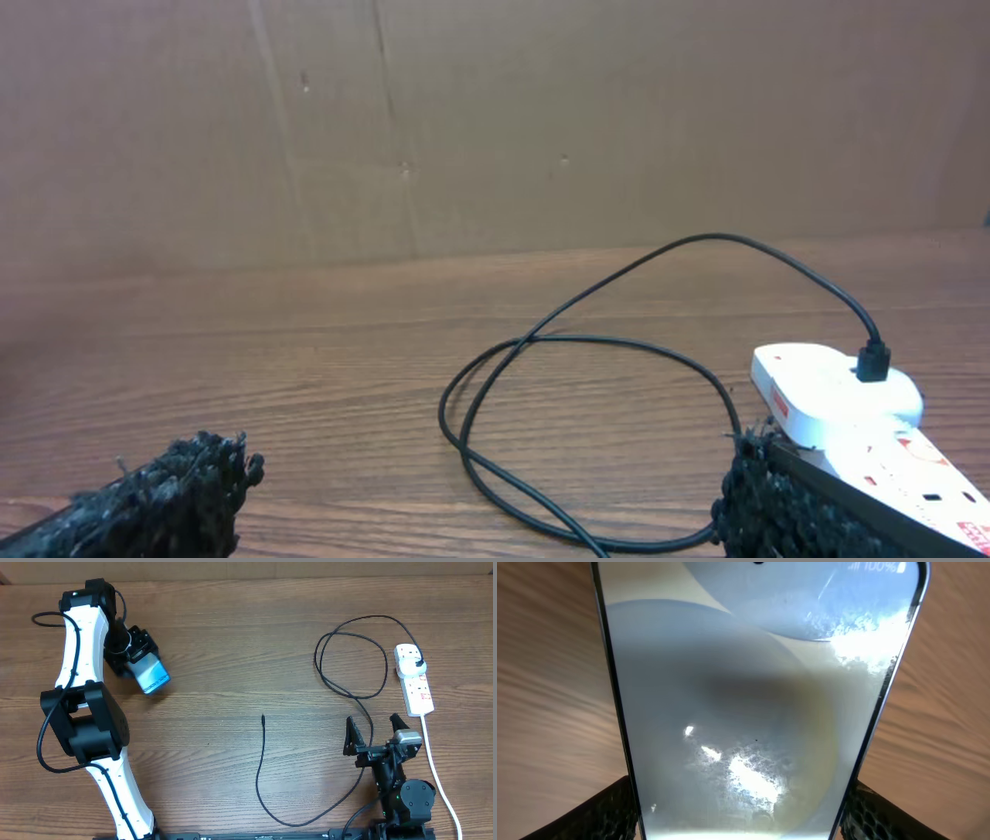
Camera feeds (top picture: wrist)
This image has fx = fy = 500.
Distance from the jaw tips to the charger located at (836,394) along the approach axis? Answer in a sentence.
Along where the gripper points, the separation between its tips and the charger located at (836,394) is 154 mm.
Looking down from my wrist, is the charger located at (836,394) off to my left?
no
